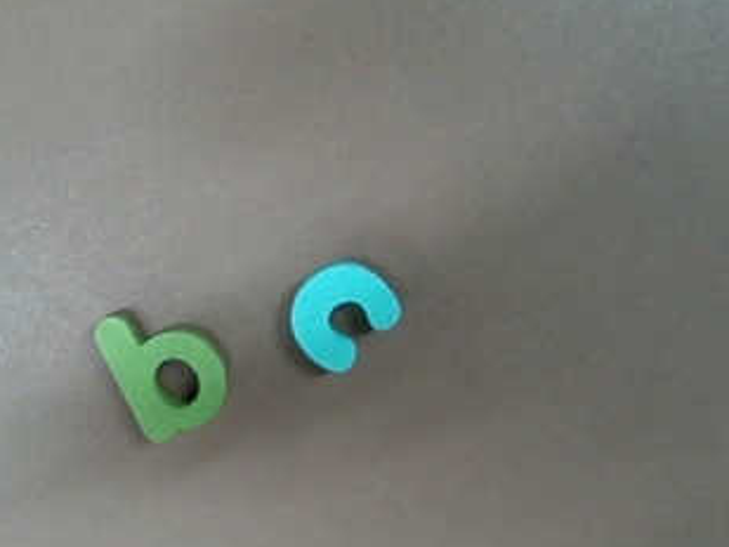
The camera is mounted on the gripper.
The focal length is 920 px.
Q1. Depth of the point at (649,515) from the viewer (centimetres)? Digits only.
A1. 23.6

Q2. how far the light-green letter at (159,376) from the point at (326,253)
I need it in centimetres. Digits only.
A2. 5.0

Q3. Where along the depth axis is the point at (312,458), counting from the camera (centimetres)? Digits only.
A3. 22.4

Q4. Distance of the light-green letter at (159,376) from the lens (centimetres)? Digits only.
A4. 21.6

Q5. Estimate the distance from the camera to the point at (281,335). I need it in centimetres. Digits only.
A5. 22.0

Q6. Distance from the point at (649,515) to the point at (277,489) (centimetres)? Digits only.
A6. 9.4

